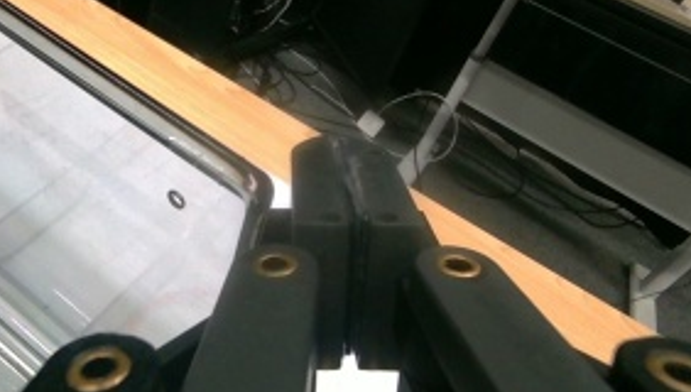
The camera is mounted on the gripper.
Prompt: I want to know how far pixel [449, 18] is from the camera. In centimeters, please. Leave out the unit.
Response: 152

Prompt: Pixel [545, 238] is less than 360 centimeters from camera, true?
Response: yes

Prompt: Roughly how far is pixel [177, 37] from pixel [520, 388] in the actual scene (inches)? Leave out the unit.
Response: 62

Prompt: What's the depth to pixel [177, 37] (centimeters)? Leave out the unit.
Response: 147

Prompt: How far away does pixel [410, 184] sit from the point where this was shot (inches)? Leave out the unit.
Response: 63

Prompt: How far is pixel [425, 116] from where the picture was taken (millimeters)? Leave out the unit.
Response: 1768

